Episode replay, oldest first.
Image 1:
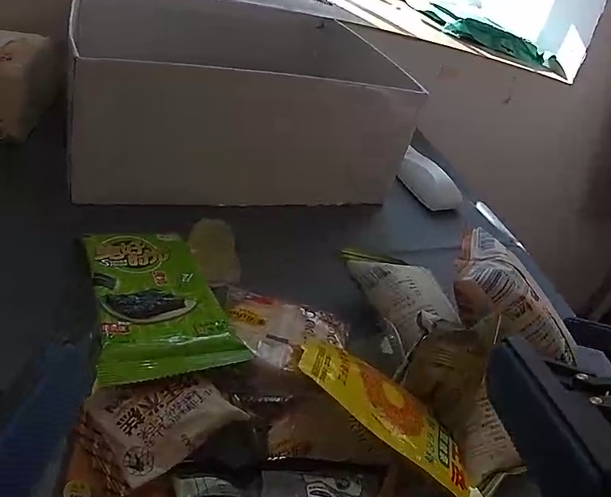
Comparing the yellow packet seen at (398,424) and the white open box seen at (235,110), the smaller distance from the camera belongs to the yellow packet.
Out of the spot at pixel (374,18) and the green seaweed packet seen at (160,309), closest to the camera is the green seaweed packet seen at (160,309).
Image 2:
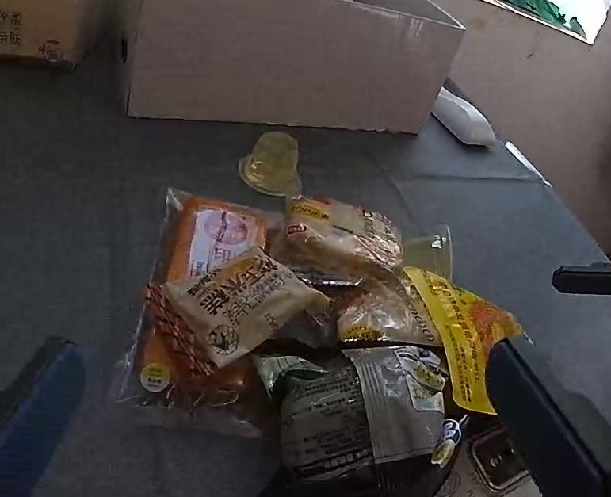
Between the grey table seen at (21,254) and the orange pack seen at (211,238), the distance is 11 cm.
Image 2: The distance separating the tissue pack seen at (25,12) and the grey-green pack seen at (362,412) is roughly 40 cm.
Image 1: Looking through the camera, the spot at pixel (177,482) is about 20 cm away.
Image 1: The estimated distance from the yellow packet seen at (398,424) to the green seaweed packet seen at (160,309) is 14 cm.
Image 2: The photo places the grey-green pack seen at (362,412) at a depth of 18 cm.
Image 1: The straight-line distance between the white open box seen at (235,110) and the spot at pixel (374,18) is 36 cm.
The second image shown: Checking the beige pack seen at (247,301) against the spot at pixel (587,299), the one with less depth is the beige pack seen at (247,301).
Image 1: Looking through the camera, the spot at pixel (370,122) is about 39 cm away.
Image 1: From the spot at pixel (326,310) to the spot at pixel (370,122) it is 16 cm.
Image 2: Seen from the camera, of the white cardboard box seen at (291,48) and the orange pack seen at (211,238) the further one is the white cardboard box.
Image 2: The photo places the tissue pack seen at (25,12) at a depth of 33 cm.
